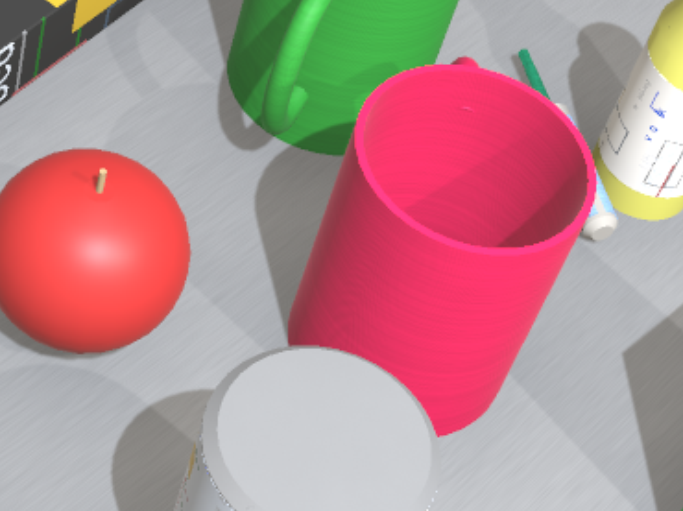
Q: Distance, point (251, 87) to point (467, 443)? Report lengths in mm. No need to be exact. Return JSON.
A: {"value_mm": 175}
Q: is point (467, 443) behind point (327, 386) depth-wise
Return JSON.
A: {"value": true}
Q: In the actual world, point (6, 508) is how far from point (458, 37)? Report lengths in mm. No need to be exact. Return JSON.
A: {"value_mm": 316}
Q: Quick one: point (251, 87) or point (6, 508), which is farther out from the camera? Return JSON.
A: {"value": "point (251, 87)"}
